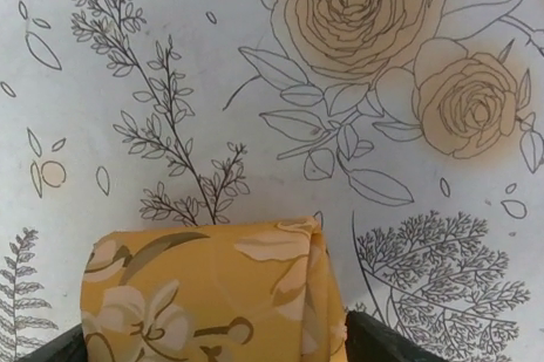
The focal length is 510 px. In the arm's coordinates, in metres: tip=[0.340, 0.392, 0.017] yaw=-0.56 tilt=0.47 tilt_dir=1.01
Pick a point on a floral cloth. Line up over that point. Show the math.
Floral cloth: pixel (211, 300)
Spot straight below the gripper: (229, 321)
Gap right in the picture ~ -0.003 m
Gap up in the picture ~ 0.023 m
Picture right, in the arm's axes = (cos(yaw), sin(yaw)) = (cos(-0.56), sin(-0.56)) = (0.847, -0.531)
Picture up, in the arm's axes = (-sin(yaw), cos(yaw)) = (0.531, 0.847)
Move = gap right * picture right + gap up * picture up = -0.003 * (0.847, -0.531) + 0.023 * (0.531, 0.847) = (0.010, 0.021) m
New position = tip + move = (0.340, 0.392) + (0.010, 0.021) = (0.350, 0.413) m
Distance to move = sqrt(0.010**2 + 0.021**2) = 0.023 m
Lined up to begin with (within 0.02 m)? 0.023 >= 0.02, so no
